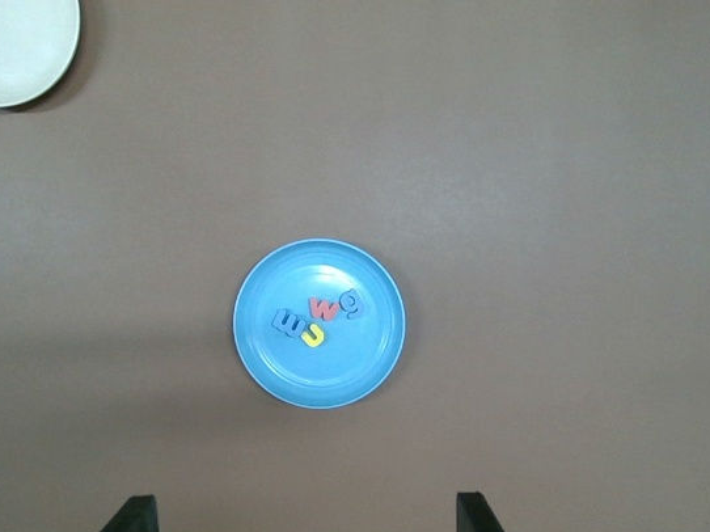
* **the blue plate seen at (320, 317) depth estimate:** 596 mm
